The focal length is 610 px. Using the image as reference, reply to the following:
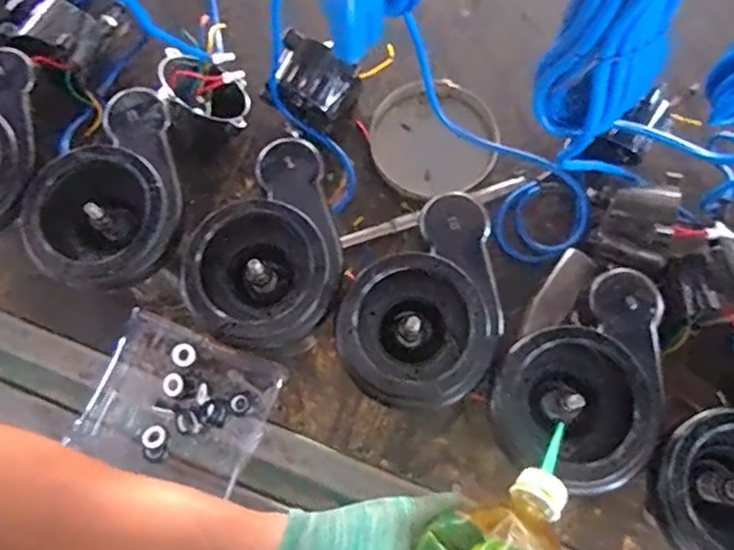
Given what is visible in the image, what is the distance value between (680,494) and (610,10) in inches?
12.65

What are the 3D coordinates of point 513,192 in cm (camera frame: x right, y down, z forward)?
(15.8, -8.9, 65.5)

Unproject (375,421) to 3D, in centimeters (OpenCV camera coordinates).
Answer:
(0.8, 14.6, 60.5)

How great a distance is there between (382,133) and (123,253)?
0.340 metres

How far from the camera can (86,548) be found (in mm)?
359

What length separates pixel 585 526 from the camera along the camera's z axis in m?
0.579

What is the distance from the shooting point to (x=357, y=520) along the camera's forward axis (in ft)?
1.171

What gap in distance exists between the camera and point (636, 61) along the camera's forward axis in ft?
1.018

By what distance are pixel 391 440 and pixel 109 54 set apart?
0.538 meters

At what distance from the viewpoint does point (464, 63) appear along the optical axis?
0.761m

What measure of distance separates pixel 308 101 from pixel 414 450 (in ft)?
1.218

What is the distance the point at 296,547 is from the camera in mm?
335

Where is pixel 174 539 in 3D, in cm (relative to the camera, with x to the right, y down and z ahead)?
(-11.4, 15.6, 35.9)

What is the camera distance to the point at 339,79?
2.059 ft

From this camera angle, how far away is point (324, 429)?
609 mm

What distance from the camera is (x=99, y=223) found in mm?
494

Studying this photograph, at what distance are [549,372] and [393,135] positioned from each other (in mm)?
348

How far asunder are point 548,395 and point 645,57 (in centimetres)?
26.1

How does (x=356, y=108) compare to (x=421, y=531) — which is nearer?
(x=421, y=531)

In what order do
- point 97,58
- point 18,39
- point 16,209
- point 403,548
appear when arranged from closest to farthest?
point 403,548, point 16,209, point 18,39, point 97,58

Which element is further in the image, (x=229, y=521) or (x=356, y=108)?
(x=356, y=108)

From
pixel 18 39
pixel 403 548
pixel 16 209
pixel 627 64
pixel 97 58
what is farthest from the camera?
pixel 97 58

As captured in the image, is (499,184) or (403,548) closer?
(403,548)
